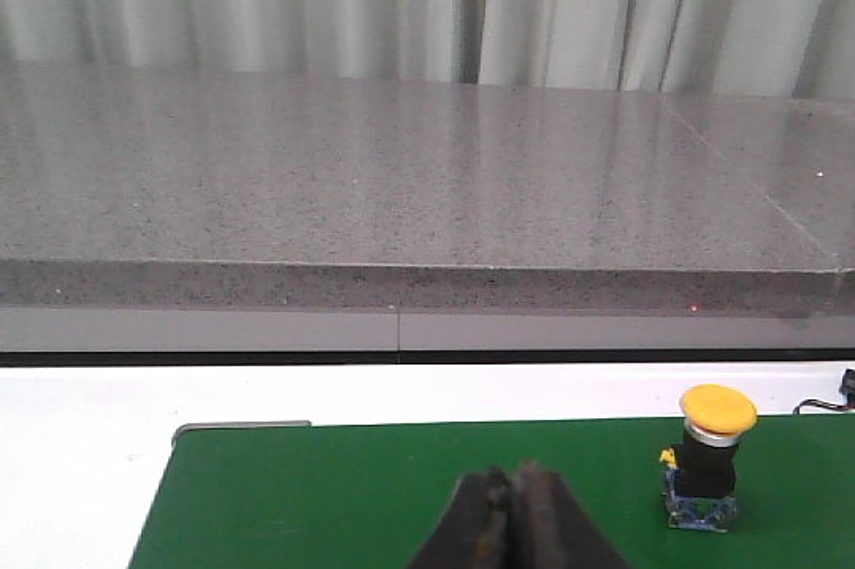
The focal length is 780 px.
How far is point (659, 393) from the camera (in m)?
0.655
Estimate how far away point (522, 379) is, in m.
0.659
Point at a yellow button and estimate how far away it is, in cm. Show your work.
Position in the image: (717, 408)
Edges: (680, 399), (756, 418)
Apparent span = sqrt((756 - 680)**2 + (418 - 399)**2) = 78 px
True span ~ 3.8 cm
Depth = focal length * true span / apparent span = 780 * 3.8 / 78 = 38.0 cm
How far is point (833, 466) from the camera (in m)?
0.471
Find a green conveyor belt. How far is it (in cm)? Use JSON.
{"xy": [279, 526], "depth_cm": 40.3}
